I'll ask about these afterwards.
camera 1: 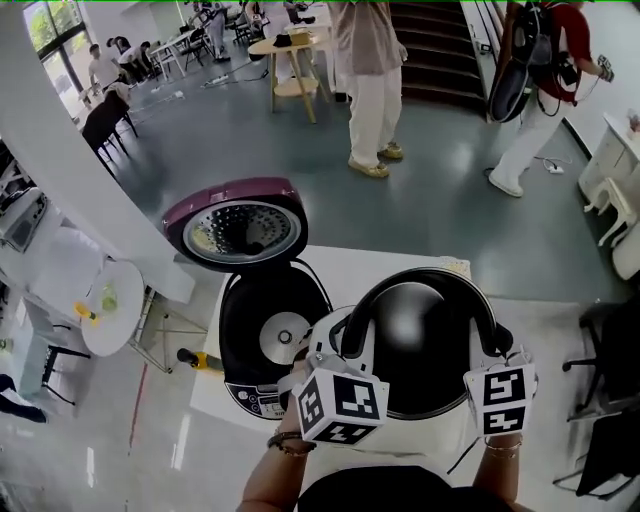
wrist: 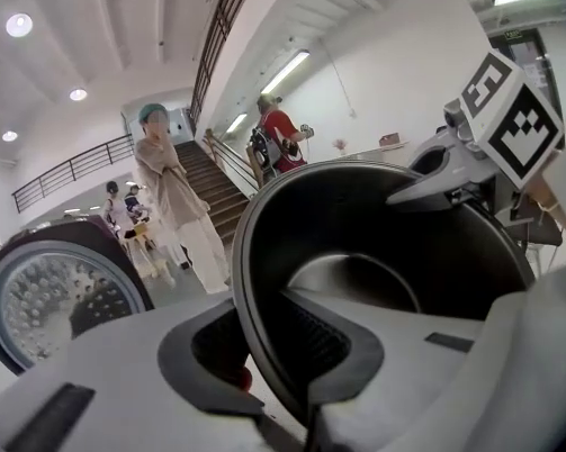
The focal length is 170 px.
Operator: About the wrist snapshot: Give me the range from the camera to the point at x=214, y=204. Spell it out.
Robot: two hundred ninety-five centimetres
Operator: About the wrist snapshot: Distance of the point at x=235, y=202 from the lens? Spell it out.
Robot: three hundred three centimetres
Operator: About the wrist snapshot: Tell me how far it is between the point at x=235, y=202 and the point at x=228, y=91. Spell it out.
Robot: two hundred three centimetres
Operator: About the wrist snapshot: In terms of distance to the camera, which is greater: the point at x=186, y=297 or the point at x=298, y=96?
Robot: the point at x=298, y=96
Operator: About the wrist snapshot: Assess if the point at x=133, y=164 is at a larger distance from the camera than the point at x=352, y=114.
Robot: yes
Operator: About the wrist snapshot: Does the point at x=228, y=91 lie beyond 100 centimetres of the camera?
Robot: yes
